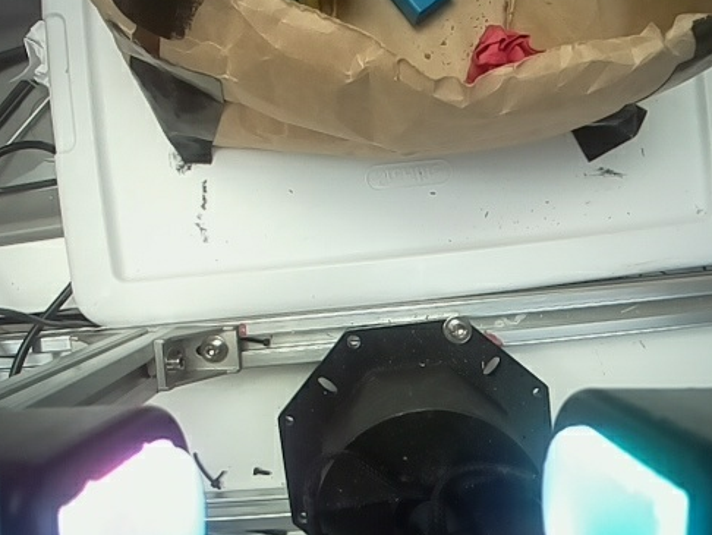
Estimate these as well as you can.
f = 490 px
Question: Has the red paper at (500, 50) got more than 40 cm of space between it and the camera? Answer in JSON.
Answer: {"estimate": false}

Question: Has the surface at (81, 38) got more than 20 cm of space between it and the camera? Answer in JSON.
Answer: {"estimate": true}

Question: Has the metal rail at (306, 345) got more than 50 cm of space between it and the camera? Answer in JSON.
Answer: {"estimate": false}

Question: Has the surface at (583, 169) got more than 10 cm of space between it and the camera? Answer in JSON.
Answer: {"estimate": true}

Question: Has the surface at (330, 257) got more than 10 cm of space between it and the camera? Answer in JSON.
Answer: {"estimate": true}

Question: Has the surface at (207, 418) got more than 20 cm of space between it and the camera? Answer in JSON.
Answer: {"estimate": true}

